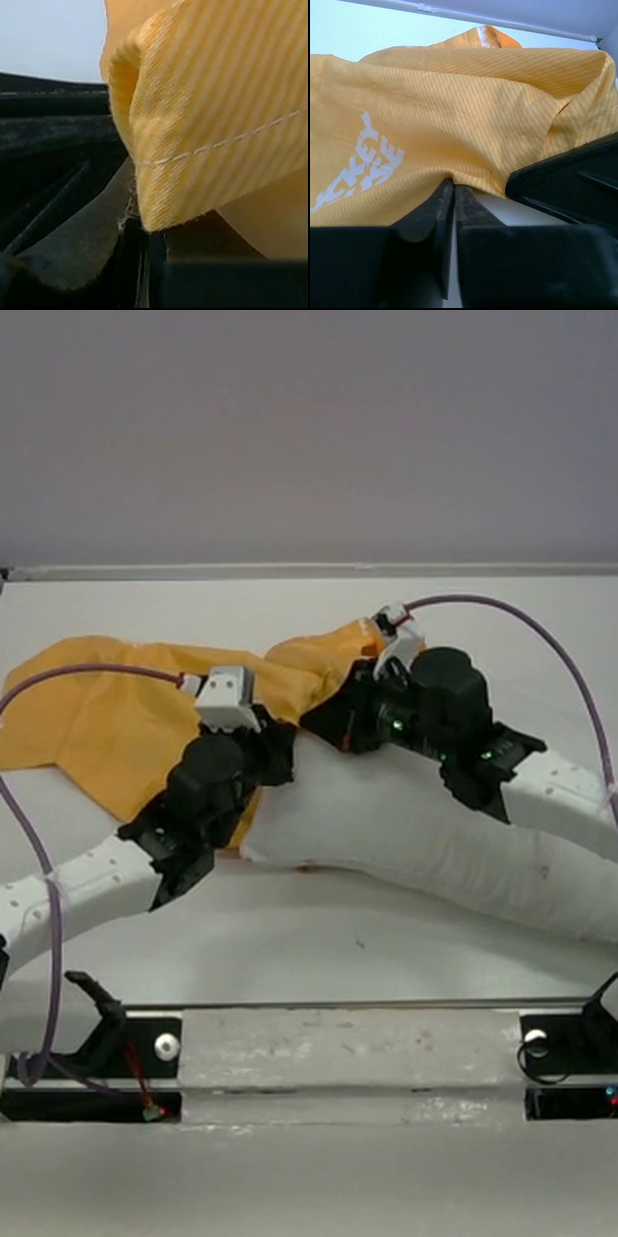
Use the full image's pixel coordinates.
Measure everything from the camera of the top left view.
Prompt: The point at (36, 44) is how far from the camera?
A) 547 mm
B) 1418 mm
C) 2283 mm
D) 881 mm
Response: A

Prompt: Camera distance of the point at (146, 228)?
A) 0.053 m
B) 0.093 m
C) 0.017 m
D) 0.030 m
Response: B

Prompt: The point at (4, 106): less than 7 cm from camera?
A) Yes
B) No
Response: B

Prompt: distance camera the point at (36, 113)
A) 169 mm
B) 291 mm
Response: A

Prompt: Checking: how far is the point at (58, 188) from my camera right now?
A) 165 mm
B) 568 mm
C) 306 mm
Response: A

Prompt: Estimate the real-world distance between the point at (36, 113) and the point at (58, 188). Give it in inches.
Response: 0.9 in.

